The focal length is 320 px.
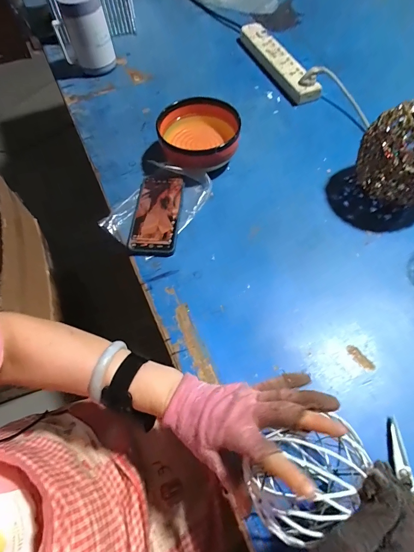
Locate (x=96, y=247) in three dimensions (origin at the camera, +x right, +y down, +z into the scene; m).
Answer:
(-0.487, -0.127, 1.407)

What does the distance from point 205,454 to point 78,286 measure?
4.216ft

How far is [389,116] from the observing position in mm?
464

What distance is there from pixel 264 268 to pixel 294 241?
71mm

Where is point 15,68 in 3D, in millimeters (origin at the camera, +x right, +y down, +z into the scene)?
(-1343, -1450, 2226)

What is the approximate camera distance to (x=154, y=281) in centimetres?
49.5

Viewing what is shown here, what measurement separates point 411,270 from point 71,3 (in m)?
0.827

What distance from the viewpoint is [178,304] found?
18.63 inches

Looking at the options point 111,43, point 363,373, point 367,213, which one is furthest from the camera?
point 111,43

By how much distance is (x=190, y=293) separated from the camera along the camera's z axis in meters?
0.481

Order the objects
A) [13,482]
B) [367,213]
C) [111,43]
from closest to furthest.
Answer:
[13,482] → [367,213] → [111,43]

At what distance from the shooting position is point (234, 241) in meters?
0.524

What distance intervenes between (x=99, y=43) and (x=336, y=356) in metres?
0.853

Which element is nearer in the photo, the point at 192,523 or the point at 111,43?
the point at 192,523

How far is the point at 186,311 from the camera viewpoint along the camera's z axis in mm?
467

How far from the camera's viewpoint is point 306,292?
0.474 metres

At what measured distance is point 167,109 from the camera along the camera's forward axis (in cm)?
59.8

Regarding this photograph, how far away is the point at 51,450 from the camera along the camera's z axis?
0.416m

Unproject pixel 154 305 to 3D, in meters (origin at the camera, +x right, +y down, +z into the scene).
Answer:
(-0.079, 0.045, 0.479)

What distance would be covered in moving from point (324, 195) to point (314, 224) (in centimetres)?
7.2

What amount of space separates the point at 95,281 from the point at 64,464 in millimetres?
1122

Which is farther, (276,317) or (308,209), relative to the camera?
(308,209)

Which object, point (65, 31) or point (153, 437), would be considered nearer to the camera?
point (153, 437)
